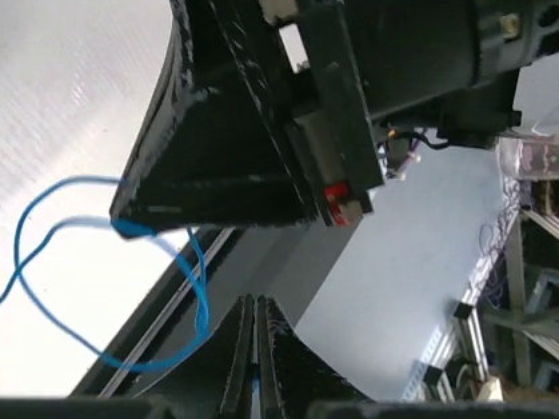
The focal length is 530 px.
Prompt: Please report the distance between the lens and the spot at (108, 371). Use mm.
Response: 338mm

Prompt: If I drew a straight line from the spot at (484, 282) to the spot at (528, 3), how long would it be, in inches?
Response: 35.9in

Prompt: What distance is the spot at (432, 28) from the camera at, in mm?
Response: 137mm

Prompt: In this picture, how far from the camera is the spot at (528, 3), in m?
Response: 0.134m

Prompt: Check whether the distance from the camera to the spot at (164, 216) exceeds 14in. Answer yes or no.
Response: no

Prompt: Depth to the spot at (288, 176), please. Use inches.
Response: 6.8in

